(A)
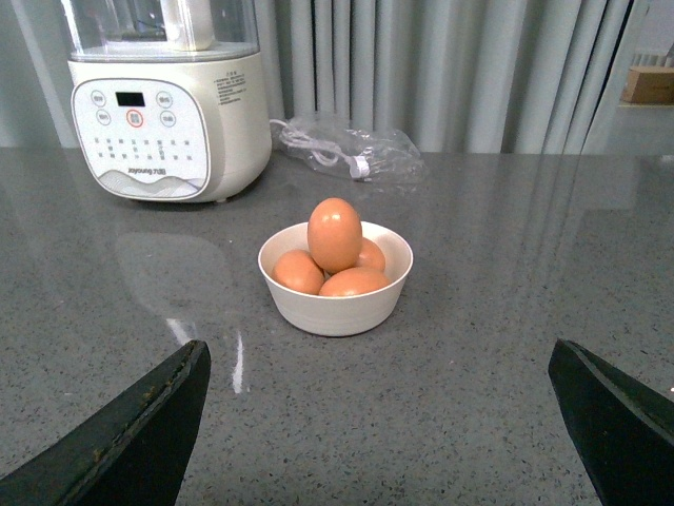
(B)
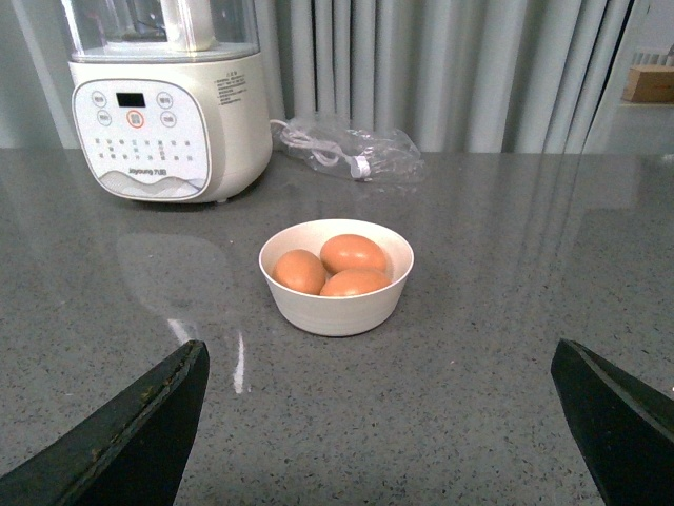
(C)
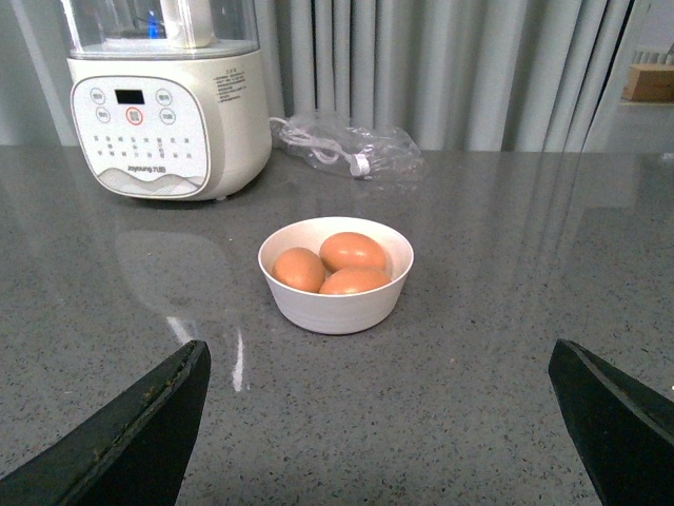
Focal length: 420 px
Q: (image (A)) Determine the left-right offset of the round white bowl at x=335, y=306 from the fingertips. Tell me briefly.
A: I'd say 1.0 cm left.
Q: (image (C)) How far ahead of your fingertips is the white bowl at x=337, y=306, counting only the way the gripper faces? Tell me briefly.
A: 15.3 cm more.
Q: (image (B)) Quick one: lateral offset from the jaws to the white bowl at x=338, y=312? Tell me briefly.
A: Roughly 0.8 cm left for the white bowl at x=338, y=312.
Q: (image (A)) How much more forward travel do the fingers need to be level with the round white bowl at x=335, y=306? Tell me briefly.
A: 15.2 cm or so.
